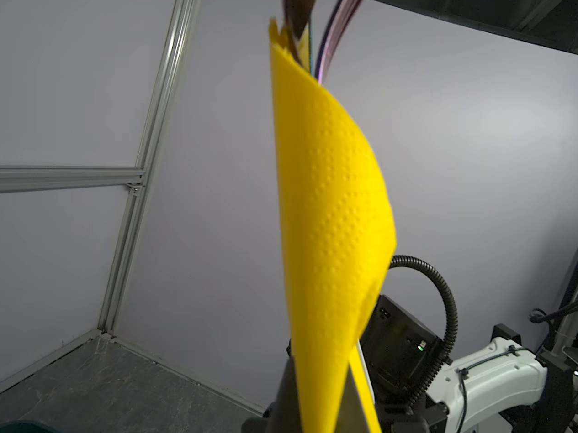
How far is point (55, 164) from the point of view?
1.999ft

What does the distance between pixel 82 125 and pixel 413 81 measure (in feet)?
2.285

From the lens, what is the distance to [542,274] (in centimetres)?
63.8

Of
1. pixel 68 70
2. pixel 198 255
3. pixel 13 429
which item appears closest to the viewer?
pixel 13 429

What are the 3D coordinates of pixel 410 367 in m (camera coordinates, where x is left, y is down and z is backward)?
(-0.103, 0.118, -0.259)

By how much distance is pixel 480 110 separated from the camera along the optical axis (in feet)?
2.074

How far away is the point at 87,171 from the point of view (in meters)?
0.665

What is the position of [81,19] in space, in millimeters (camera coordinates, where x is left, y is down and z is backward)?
(365, -327, -554)

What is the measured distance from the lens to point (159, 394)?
0.721 m

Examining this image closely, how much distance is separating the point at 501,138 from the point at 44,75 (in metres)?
0.874

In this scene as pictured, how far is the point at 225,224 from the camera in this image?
0.792 meters

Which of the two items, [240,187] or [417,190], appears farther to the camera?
[240,187]

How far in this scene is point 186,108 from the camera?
78.6cm

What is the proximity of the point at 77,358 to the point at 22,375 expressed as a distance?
9.3 centimetres

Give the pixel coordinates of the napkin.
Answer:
(333, 237)

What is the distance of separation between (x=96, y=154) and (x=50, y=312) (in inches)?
13.31

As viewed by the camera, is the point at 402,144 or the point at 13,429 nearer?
the point at 13,429

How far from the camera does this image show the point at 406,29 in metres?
0.650
